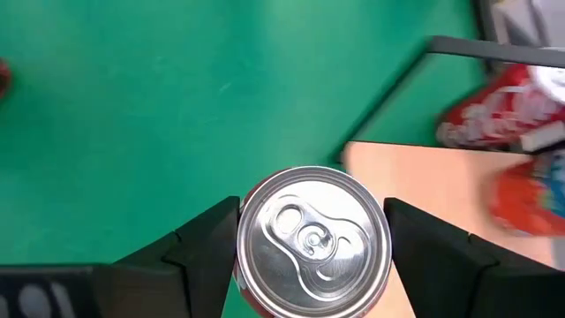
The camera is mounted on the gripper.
<question>Would a person facing the camera see the silver can seen at column 314, row 248 to the left of the red Coca-Cola can seen at column 518, row 104?</question>
<answer>no</answer>
<question>Would it be a mistake to describe the red Coca-Cola can seen at column 518, row 104 as being to the left of the silver can seen at column 314, row 248 in this photo?</question>
<answer>yes</answer>
